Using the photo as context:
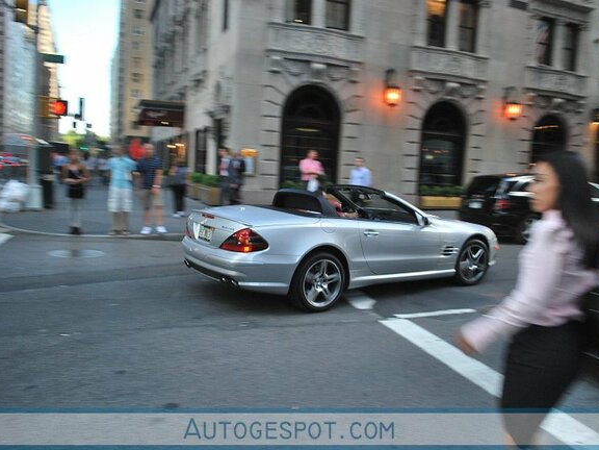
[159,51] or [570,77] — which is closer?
[570,77]

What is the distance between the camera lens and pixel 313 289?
618 cm

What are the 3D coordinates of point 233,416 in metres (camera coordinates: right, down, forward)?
(-0.44, 1.27, 3.58)

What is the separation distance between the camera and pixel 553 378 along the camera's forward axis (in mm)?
2325

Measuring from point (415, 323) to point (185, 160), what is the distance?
22.7 meters

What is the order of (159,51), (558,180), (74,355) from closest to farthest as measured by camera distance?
(558,180) → (74,355) → (159,51)

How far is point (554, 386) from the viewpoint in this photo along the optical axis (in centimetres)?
234

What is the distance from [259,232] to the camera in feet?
19.2

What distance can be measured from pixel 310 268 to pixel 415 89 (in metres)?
14.7

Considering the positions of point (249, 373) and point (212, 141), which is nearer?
point (249, 373)

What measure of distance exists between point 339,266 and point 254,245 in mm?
1131

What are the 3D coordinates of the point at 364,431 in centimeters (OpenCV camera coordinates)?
(42, 133, 345)

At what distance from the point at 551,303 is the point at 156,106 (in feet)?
87.7

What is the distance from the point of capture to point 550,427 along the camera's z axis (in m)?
3.55

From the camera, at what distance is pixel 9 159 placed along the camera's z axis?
74.8 ft

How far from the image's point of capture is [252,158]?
1709 cm

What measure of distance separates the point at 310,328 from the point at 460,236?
10.1 feet

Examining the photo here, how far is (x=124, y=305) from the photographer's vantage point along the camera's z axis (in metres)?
6.16

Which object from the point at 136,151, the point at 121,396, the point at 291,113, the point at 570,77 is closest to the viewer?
the point at 121,396

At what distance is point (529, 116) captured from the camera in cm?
2167

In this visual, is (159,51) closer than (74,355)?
No

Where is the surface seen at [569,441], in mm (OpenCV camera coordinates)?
(1713, 1370, 3383)

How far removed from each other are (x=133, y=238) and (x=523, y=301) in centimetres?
974
